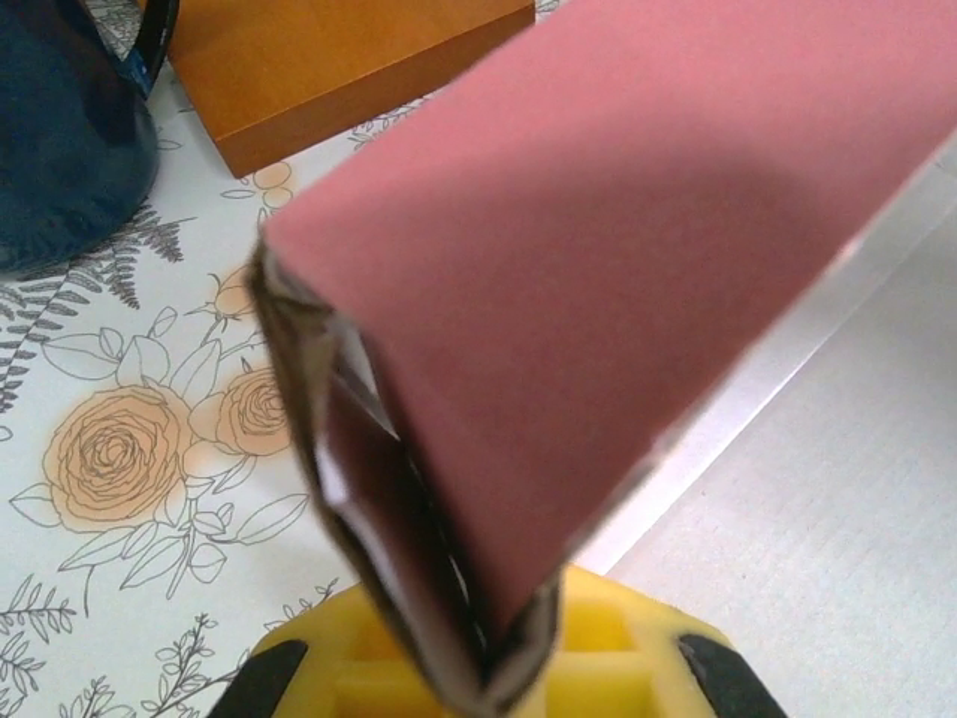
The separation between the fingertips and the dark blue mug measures 16.1 cm.
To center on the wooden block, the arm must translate left.
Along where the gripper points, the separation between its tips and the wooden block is 14.2 cm.
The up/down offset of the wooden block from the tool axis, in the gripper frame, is 7.3 cm up.
